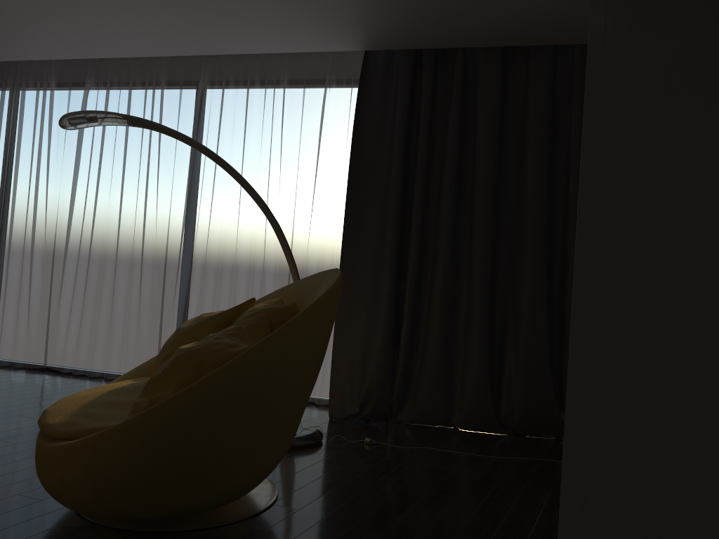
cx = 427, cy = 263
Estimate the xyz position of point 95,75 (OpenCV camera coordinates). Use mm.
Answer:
(-2827, -1600, 5257)

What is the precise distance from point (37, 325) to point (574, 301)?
5.78 meters

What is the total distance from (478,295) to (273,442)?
204 cm

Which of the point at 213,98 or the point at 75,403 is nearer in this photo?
the point at 75,403

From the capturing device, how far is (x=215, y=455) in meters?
2.02

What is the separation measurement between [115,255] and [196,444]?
3766mm

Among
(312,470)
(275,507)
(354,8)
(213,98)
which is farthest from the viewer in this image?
(213,98)

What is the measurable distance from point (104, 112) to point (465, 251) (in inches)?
90.0

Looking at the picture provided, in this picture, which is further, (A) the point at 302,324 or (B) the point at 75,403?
(B) the point at 75,403

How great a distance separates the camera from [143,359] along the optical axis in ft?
16.4

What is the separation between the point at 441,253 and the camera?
409 cm

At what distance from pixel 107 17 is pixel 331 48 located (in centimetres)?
140

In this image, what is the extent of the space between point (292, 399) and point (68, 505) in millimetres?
786

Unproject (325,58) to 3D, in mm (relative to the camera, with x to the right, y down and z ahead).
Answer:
(-785, -1581, 4766)

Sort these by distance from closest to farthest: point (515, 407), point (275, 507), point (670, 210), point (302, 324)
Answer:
point (670, 210) < point (302, 324) < point (275, 507) < point (515, 407)

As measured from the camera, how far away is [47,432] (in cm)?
213

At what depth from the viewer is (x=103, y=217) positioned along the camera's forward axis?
5.17 meters

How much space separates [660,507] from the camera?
2.09ft

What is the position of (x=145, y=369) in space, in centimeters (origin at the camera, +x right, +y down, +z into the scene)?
(-142, 53, 311)

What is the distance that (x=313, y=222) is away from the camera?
4.65 m

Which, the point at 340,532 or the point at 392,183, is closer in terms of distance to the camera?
the point at 340,532

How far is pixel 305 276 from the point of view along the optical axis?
4655mm

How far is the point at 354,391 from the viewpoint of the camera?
4.17 meters
